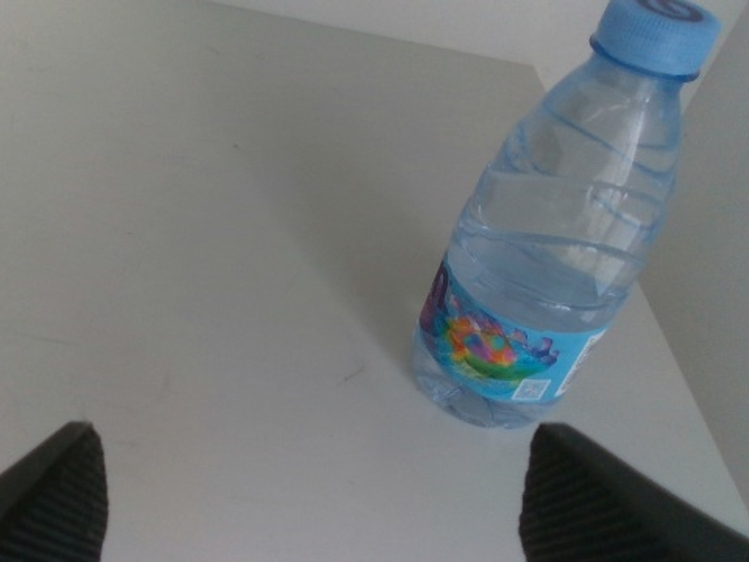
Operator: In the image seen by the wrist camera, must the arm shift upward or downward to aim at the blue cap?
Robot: up
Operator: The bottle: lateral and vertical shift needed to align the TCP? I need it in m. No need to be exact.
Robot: right by 0.08 metres, up by 0.01 metres
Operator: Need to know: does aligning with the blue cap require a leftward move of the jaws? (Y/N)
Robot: N
